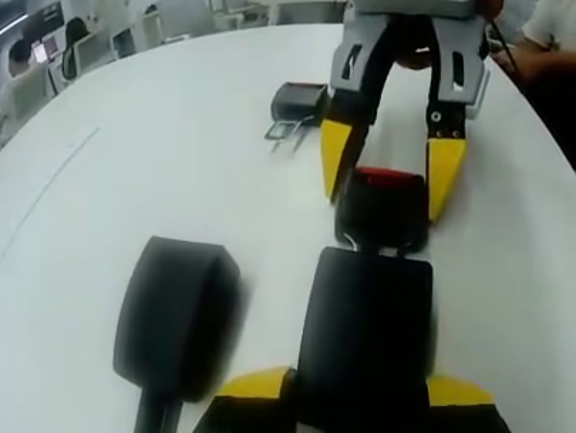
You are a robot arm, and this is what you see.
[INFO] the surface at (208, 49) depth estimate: 53.2cm.
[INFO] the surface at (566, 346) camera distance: 9.5cm.
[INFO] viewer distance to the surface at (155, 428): 10.4cm.
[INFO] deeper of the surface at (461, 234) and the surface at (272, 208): The surface at (272, 208).
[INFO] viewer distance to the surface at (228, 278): 14.4cm.
